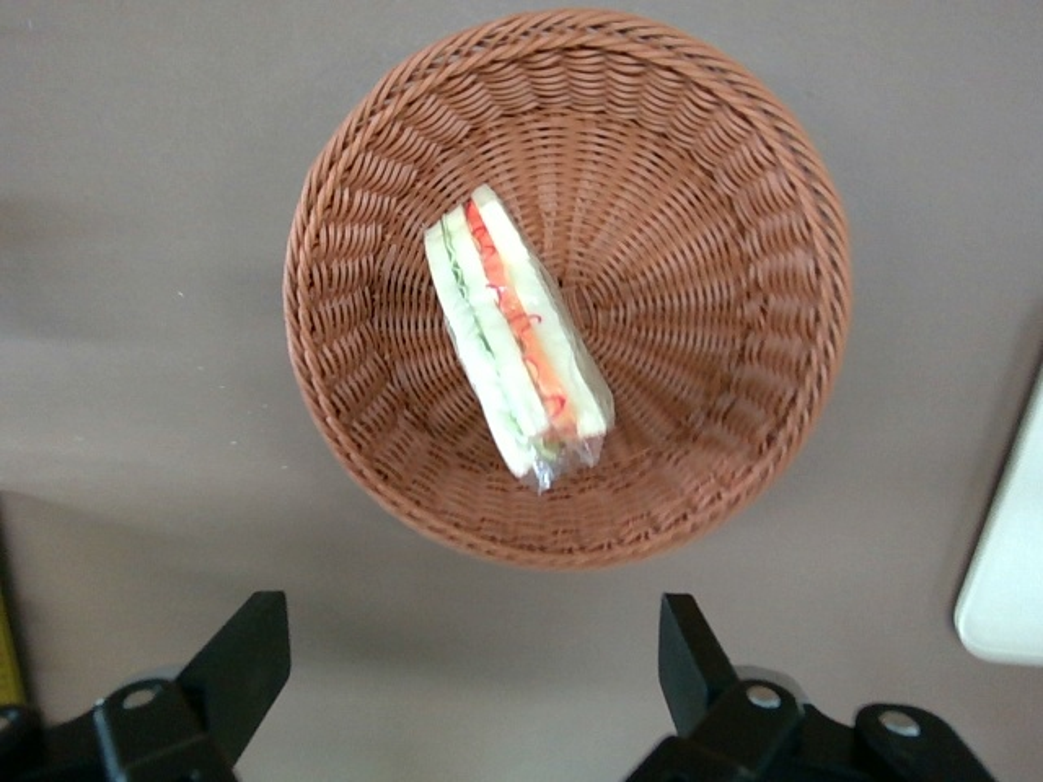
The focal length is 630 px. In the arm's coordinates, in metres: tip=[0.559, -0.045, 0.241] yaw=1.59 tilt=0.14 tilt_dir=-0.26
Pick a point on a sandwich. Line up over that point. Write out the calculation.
Sandwich: pixel (514, 339)
Where the gripper would land: (506, 441)
Error right in the image ≈ 0.003 m
Error up in the image ≈ 0.039 m
Image right, in the arm's axes = (cos(yaw), sin(yaw)) = (cos(1.59), sin(1.59)) = (-0.019, 1.000)
Image up, in the arm's axes = (-sin(yaw), cos(yaw)) = (-1.000, -0.019)
Move = error right · image right + error up · image up = 0.003 · (-0.019, 1.000) + 0.039 · (-1.000, -0.019) = (-0.039, 0.002) m
New position = tip + move = (0.559, -0.045) + (-0.039, 0.002) = (0.520, -0.043) m
Length of the move = √((-0.039)² + 0.002²) = 0.039 m
Lined up already (within 0.02 m)? 0.039 ≥ 0.02, so no
